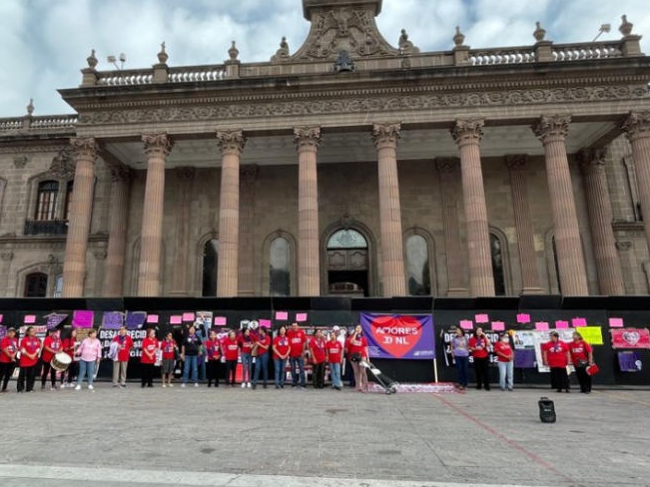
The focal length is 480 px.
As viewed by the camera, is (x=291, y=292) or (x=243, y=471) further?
(x=291, y=292)

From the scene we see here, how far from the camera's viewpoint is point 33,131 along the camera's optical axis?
87.0 feet

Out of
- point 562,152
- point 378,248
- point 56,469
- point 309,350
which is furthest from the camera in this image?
point 378,248

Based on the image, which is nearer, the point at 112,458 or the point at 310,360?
the point at 112,458

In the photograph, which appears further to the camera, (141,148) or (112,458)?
(141,148)

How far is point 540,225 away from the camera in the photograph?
80.2ft

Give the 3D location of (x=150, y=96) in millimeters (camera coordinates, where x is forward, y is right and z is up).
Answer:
(21245, -8001, 6714)

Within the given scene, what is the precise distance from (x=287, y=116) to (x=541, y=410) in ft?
52.3

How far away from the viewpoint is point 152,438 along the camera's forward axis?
6903 mm

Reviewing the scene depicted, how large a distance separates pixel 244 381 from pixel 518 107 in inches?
621

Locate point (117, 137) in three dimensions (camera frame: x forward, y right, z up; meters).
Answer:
(21.33, -9.57, 4.88)

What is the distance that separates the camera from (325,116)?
21130 mm

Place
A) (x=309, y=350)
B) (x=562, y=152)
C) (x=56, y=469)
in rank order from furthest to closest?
(x=562, y=152), (x=309, y=350), (x=56, y=469)

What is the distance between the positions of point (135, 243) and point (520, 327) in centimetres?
1869

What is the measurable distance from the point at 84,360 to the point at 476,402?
35.0 feet

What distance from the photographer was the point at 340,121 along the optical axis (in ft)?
69.2

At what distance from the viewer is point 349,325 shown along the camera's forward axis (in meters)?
15.5

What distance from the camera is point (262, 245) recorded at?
2475cm

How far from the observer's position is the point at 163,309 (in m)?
15.9

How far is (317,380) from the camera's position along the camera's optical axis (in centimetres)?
1408

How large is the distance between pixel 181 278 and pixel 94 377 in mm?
9597

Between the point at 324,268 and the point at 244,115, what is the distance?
8489 mm

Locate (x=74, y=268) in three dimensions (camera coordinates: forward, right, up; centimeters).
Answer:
(2033, -1098, -110)
